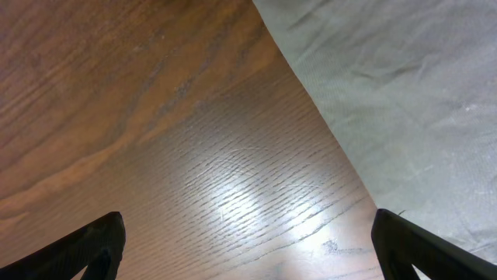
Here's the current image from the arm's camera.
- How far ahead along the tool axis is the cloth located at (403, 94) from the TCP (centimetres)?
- The cloth located at (403, 94) is 12.7 cm ahead.
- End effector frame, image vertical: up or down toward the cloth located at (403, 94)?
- The gripper should go up.
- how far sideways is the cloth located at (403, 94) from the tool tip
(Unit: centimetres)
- Around 12.6 cm to the right.
